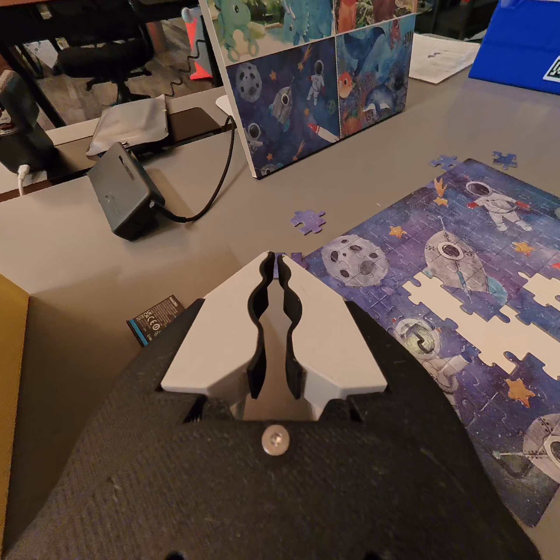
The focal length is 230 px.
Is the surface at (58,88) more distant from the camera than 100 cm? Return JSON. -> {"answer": true}
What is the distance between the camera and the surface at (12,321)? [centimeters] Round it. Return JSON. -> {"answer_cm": 18}
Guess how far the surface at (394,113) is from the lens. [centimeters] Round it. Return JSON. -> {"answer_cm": 38}
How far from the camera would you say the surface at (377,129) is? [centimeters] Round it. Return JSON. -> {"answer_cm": 36}
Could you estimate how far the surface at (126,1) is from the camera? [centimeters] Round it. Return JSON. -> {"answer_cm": 113}
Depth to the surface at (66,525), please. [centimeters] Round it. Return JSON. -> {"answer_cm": 4}
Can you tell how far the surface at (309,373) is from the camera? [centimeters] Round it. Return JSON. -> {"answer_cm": 7}
